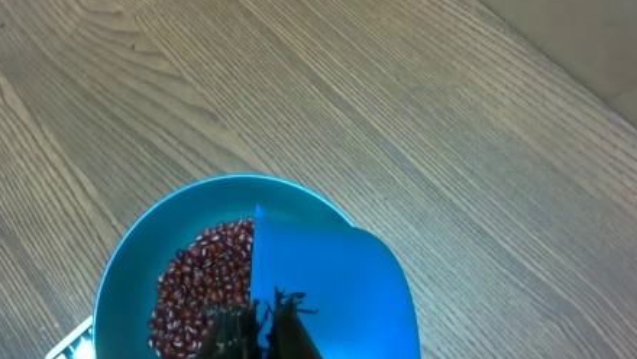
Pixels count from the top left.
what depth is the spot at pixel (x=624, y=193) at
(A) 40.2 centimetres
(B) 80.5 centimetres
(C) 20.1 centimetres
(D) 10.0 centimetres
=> (A)
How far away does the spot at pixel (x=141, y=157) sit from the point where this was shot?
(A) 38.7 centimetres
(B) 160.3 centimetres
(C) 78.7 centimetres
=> (A)
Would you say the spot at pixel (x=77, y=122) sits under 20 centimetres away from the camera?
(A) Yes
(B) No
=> (B)
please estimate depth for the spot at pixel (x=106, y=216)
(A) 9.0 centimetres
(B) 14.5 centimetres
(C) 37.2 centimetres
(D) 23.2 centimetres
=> (C)
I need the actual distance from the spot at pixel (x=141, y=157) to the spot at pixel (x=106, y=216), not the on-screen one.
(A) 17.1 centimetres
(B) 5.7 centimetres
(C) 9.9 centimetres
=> (B)
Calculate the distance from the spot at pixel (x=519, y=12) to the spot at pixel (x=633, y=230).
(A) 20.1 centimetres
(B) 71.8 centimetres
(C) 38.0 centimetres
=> (A)
